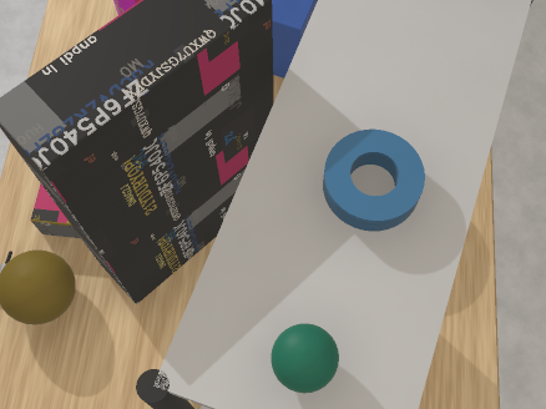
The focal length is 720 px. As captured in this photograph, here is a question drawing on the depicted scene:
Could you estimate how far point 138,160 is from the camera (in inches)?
19.47

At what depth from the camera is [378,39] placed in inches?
21.04

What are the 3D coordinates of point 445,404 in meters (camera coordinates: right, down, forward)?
(0.157, 0.182, 0.652)

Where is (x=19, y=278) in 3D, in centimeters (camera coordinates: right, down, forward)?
(-21.7, 6.4, 63.4)

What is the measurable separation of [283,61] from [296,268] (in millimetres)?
350

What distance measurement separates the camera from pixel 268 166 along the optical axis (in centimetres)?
49.4

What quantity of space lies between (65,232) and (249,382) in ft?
1.101

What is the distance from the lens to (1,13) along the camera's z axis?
6.196 feet

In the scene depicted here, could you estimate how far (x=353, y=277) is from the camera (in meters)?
0.463

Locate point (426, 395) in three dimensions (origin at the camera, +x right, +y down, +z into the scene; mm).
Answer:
(140, 175, 655)

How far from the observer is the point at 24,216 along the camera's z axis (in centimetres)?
72.9

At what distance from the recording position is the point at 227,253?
47.0 cm

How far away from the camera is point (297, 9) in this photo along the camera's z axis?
2.319ft

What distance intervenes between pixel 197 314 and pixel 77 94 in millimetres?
152

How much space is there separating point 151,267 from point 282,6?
0.281m

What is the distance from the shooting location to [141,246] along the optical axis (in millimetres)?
601

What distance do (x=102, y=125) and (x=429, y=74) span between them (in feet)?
0.777
